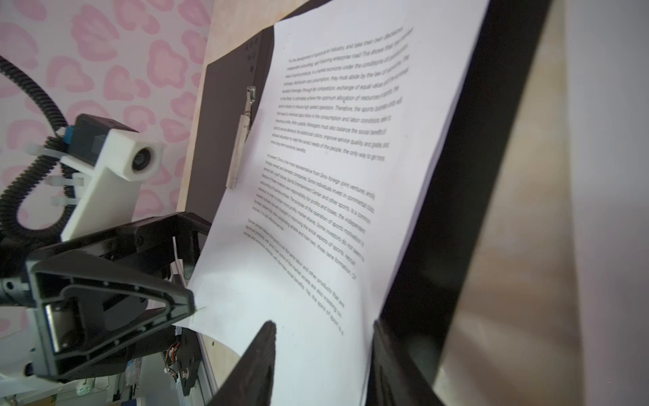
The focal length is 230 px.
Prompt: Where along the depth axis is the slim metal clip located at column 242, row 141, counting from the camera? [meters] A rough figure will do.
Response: 0.22 meters

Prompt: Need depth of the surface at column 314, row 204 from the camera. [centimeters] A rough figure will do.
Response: 16 centimeters

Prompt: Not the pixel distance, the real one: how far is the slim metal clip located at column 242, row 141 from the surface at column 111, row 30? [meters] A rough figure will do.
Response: 0.48 meters

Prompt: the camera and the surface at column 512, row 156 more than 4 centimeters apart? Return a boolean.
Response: true

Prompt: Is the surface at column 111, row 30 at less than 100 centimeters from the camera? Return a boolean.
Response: true

